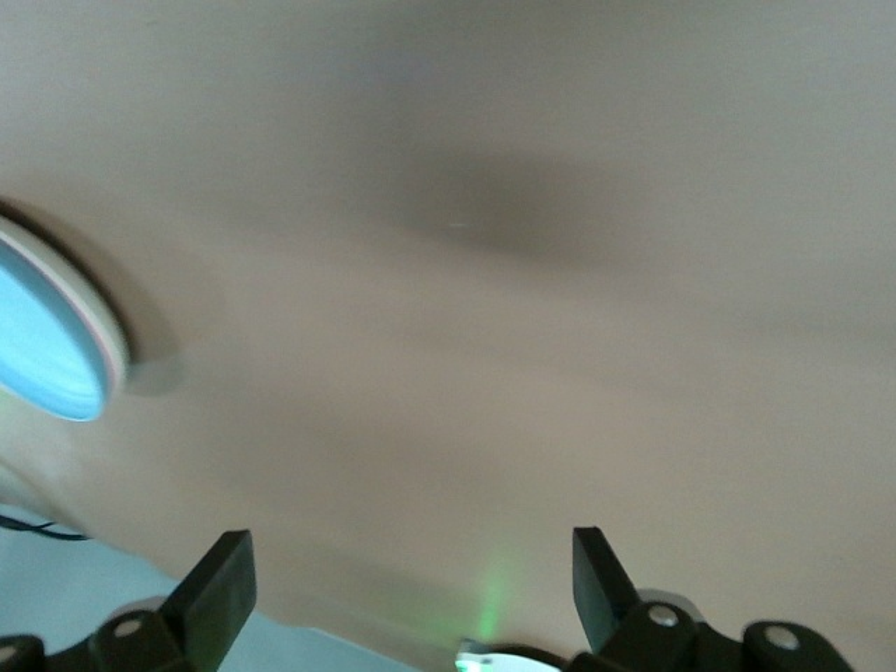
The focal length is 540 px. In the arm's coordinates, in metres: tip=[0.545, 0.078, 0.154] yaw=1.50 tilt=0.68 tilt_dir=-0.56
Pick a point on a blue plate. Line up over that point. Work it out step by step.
Blue plate: pixel (44, 343)
Going straight down, the gripper lands at: (536, 265)
Gap right in the image ≈ -0.389 m
Gap up in the image ≈ -0.134 m
Image right, in the arm's axes = (cos(yaw), sin(yaw)) = (cos(1.50), sin(1.50)) = (0.071, 0.997)
Image up, in the arm's axes = (-sin(yaw), cos(yaw)) = (-0.997, 0.071)
Move = gap right × image right + gap up × image up = -0.389 × (0.071, 0.997) + (-0.134) × (-0.997, 0.071) = (0.106, -0.397) m
Target = tip + move = (0.545, 0.078) + (0.106, -0.397) = (0.651, -0.319) m
Distance to move = √(0.106² + (-0.397)²) = 0.411 m
Lined up before moving (within 0.02 m)? 0.411 ≥ 0.02, so no
